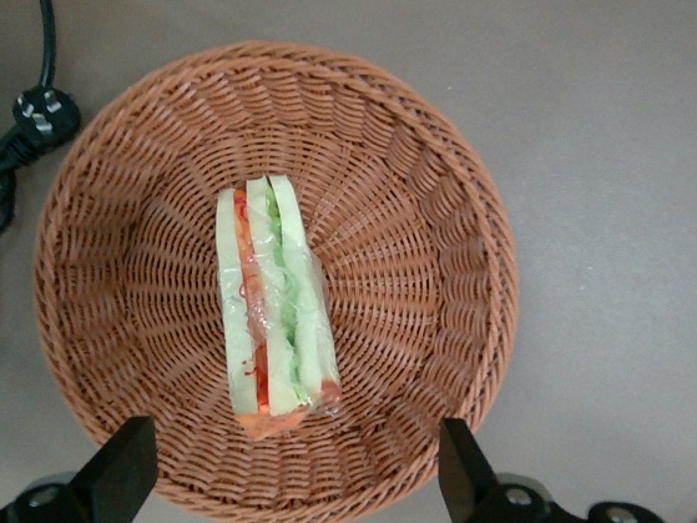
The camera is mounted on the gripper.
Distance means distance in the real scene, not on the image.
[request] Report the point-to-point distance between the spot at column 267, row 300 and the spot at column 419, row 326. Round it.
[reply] Approx. 12 cm
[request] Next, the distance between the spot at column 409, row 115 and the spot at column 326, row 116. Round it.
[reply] Approx. 6 cm
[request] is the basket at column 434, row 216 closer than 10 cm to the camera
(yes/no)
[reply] No
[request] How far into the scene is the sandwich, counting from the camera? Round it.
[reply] Approx. 24 cm
